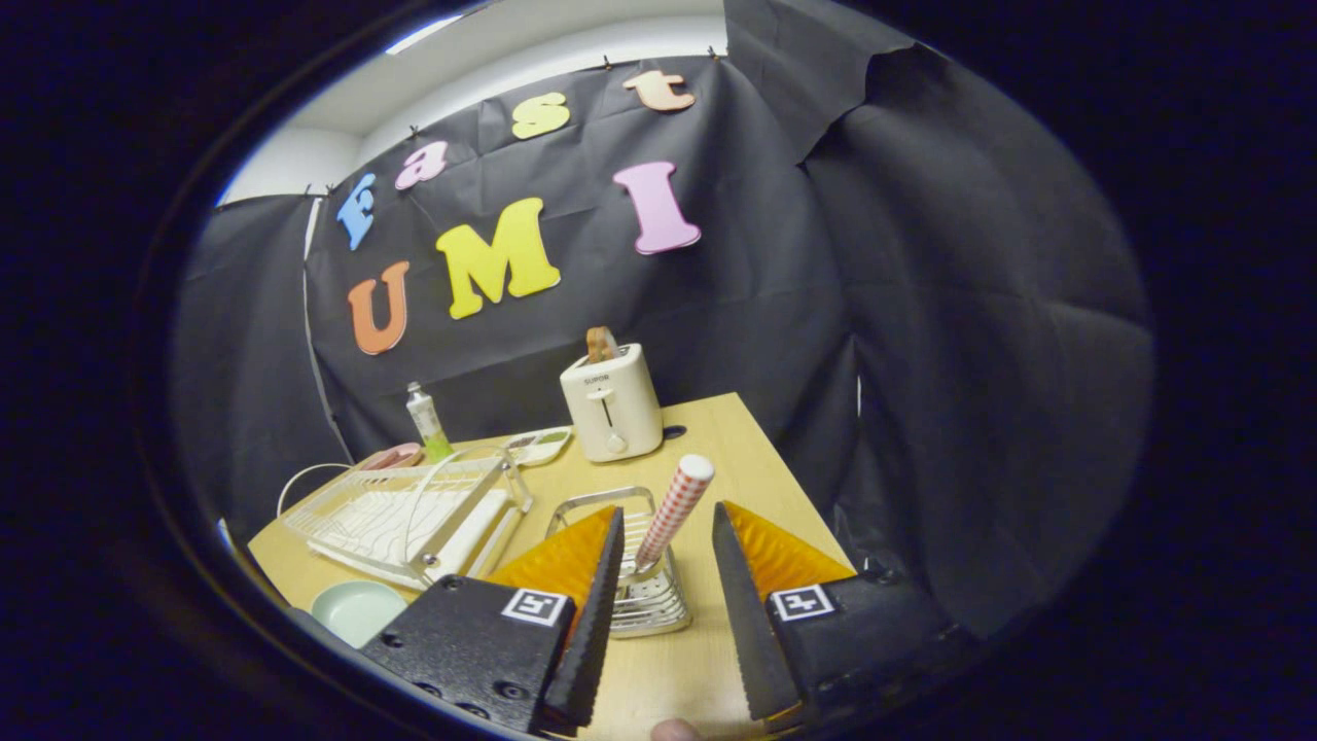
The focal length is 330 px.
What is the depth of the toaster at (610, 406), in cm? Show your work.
Real span ≈ 13.4 cm
Opposite edges: (571, 419), (655, 393)
Span in pixels = sqrt((655 - 571)^2 + (419 - 393)^2) = 88 px
Depth = focal length * real span / span in pixels = 330 * 13.4 / 88 = 50.2 cm
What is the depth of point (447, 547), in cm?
27.4
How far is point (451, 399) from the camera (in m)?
0.81
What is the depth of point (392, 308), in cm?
73.6
